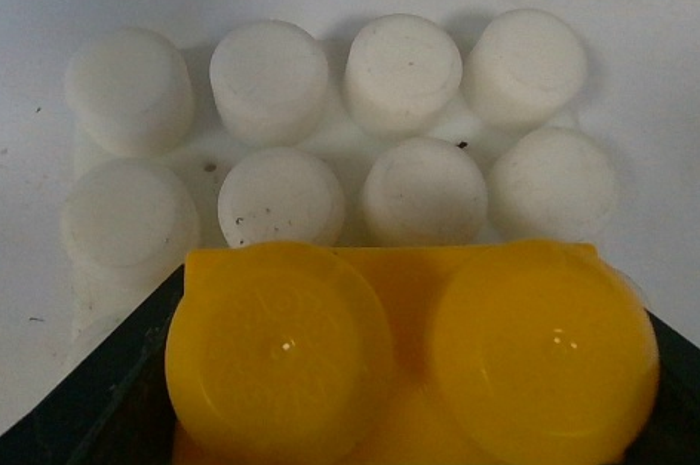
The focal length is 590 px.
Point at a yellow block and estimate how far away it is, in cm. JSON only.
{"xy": [316, 359], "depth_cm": 6.4}
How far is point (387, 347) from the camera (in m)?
0.068
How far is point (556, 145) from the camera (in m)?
0.136
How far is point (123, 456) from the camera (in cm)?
6.2
